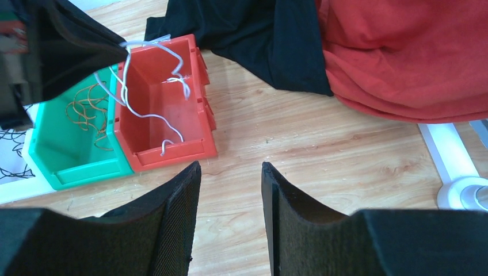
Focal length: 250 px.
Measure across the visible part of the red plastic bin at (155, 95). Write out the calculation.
Physical size ≈ 12.2 cm
Edges: (116, 113), (205, 95)
Size in pixels = √((205 - 116)² + (113 - 95)²) = 91 px
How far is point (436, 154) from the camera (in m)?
0.305
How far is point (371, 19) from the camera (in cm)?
32.0
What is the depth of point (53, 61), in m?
0.157
